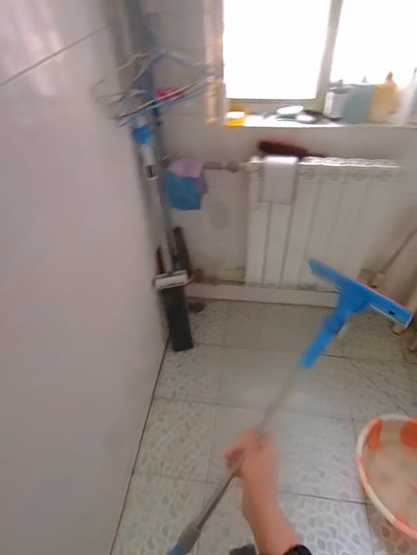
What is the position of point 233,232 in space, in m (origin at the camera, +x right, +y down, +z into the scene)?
(0.121, -0.216, 1.557)

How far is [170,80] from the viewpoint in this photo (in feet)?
3.275

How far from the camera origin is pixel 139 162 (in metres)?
1.114

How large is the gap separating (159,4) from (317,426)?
1.627 meters

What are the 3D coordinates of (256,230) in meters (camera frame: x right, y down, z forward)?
(0.206, -0.204, 1.391)

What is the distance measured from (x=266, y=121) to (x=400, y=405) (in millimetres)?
1386

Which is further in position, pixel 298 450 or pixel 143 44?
pixel 298 450

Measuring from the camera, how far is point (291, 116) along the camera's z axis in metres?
1.179

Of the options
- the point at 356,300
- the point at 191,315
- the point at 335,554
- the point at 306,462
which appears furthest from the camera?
the point at 191,315

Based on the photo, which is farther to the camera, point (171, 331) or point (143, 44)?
point (171, 331)

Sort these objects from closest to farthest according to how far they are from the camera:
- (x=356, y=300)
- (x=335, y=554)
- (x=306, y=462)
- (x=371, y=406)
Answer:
(x=356, y=300) < (x=335, y=554) < (x=306, y=462) < (x=371, y=406)

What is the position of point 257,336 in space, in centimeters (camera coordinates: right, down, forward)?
(27.7, 32.5, 186.7)

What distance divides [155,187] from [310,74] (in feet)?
2.912

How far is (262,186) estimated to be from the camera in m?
1.216

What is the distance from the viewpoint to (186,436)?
149.3 centimetres

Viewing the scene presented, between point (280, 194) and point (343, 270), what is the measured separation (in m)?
0.457

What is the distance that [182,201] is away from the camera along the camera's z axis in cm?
132.4

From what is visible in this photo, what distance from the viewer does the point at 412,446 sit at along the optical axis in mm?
1334

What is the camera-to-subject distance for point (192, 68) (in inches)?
39.90

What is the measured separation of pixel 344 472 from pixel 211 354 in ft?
2.452

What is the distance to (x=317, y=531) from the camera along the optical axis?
125.0 cm

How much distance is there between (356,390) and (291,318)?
48.0 cm

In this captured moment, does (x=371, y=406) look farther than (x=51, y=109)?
Yes
